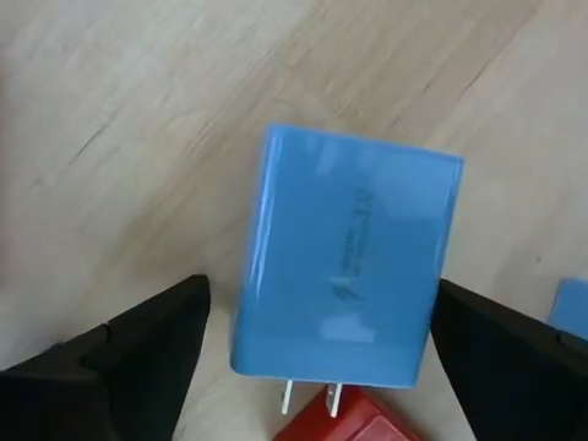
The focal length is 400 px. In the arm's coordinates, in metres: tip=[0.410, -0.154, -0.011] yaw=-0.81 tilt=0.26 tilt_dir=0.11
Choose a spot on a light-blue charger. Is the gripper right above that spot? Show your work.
Light-blue charger: pixel (346, 270)
Going straight down, the gripper lands at: (314, 293)
Gap right in the image ≈ 0.000 m
Gap up in the image ≈ 0.013 m
Image right, in the arm's axes = (cos(yaw), sin(yaw)) = (cos(-0.81), sin(-0.81)) = (0.689, -0.724)
Image up, in the arm's axes = (-sin(yaw), cos(yaw)) = (0.724, 0.689)
Move = gap right × image right + gap up × image up = 0.000 × (0.689, -0.724) + 0.013 × (0.724, 0.689) = (0.009, 0.009) m
Target = tip + move = (0.410, -0.154) + (0.009, 0.009) = (0.419, -0.145) m
Distance to move = √(0.009² + 0.009²) = 0.013 m
Lined up (within 0.02 m)? 0.013 < 0.02, so yes
